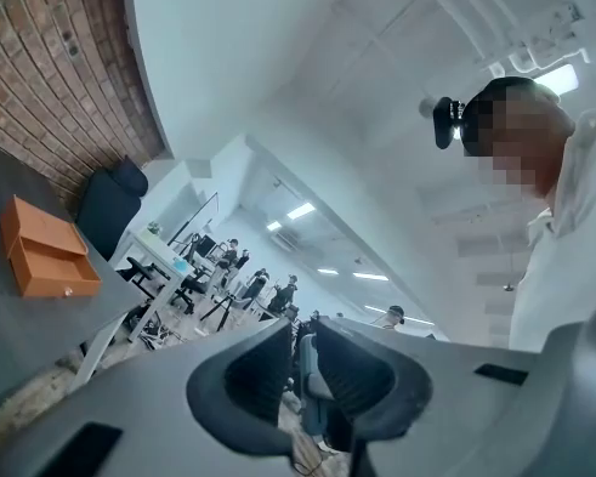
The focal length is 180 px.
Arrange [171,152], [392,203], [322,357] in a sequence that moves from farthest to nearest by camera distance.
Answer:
[392,203]
[171,152]
[322,357]

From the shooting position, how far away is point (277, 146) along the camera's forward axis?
5.554ft

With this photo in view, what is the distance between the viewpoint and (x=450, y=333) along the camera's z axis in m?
2.728

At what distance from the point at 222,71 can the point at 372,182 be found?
196.7 cm

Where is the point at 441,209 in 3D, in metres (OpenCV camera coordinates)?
(2.216, -0.432, 2.395)

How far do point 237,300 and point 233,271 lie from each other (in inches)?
45.87

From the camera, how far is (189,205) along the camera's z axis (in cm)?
221.1

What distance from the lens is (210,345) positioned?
0.073 m

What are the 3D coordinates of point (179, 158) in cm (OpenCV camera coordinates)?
(-94.8, -62.9, 123.7)

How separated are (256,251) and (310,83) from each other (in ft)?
12.111

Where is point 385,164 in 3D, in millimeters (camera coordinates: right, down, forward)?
(1217, -1024, 2294)

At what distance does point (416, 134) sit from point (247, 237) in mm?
3991

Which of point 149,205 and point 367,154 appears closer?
point 149,205

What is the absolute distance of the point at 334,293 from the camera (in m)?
4.894

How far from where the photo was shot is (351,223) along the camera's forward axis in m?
1.954

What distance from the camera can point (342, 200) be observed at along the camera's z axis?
193.9 cm

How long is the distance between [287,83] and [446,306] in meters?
4.267

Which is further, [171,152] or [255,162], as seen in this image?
[255,162]

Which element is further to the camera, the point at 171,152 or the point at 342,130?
the point at 342,130

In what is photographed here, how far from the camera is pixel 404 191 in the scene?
7.913 feet

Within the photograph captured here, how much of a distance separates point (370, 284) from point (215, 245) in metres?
3.901

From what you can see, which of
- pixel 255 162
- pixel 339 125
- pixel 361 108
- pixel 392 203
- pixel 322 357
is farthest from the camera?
pixel 255 162

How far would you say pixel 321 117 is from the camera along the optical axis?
1.954 meters
